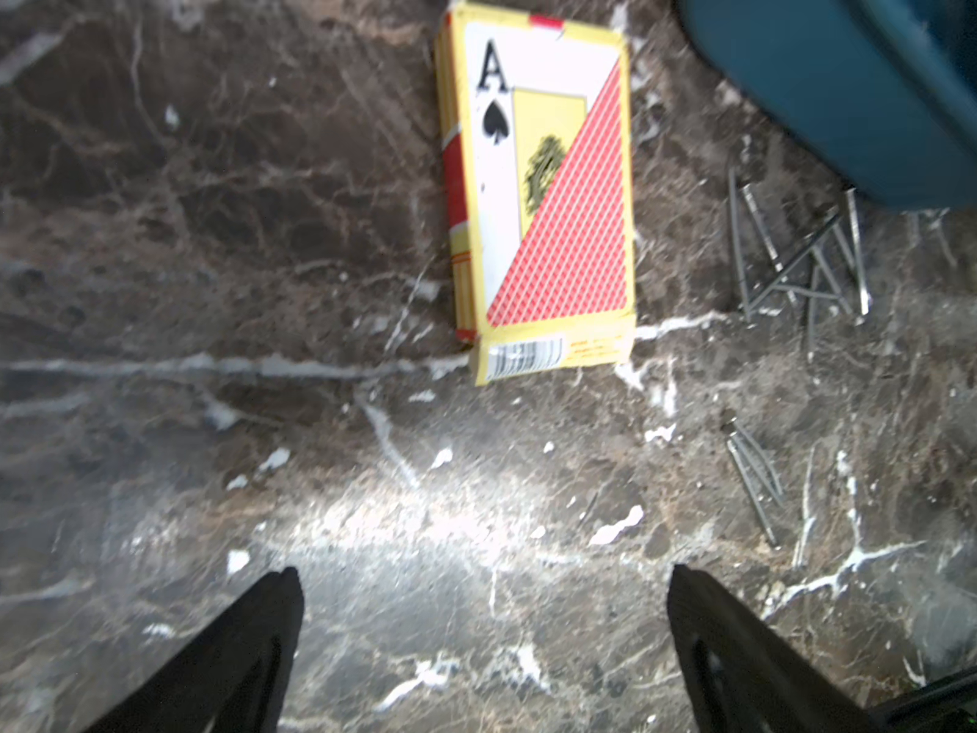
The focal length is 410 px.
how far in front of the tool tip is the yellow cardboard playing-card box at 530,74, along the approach Roughly 8.9 cm
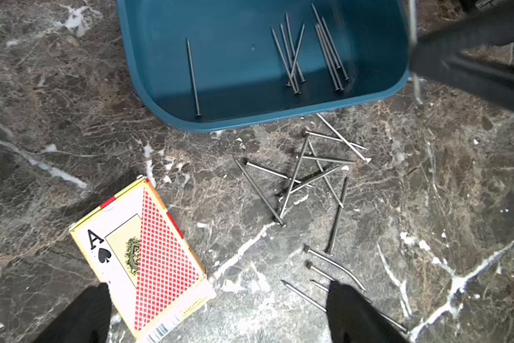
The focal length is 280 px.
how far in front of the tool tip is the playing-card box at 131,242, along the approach Roughly 9.7 cm
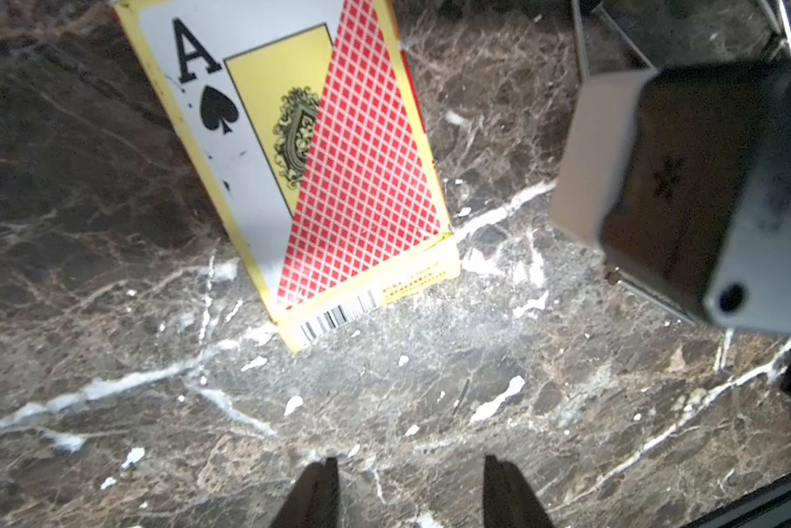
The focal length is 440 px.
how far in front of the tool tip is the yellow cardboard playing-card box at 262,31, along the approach Roughly 6.2 cm
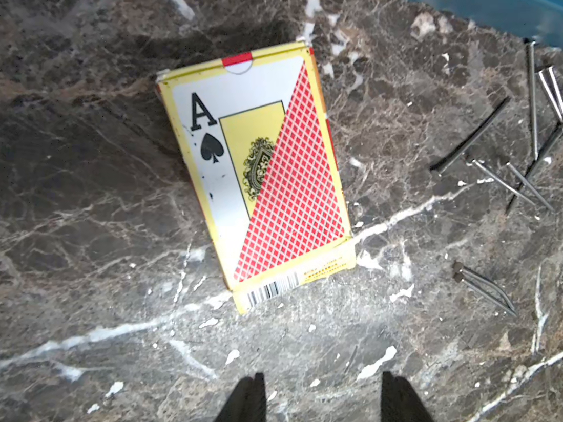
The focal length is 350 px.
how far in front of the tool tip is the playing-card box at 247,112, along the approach Roughly 8.4 cm
